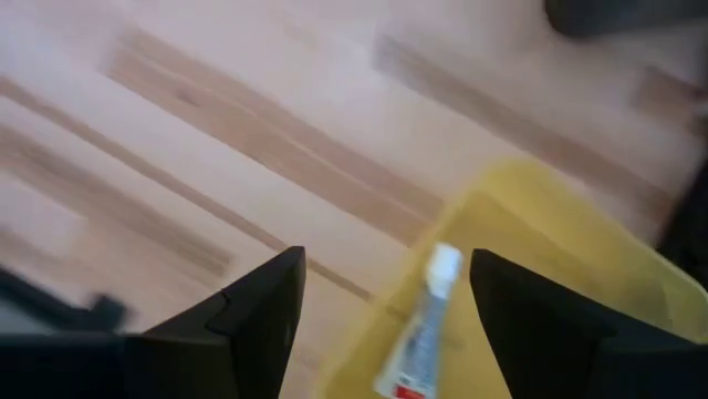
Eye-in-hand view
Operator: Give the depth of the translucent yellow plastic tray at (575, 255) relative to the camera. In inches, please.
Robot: 8.8 inches
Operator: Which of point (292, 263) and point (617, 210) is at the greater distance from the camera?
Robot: point (617, 210)
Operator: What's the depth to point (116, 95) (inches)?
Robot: 8.9 inches
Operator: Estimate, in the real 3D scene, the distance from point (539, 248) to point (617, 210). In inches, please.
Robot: 2.2 inches
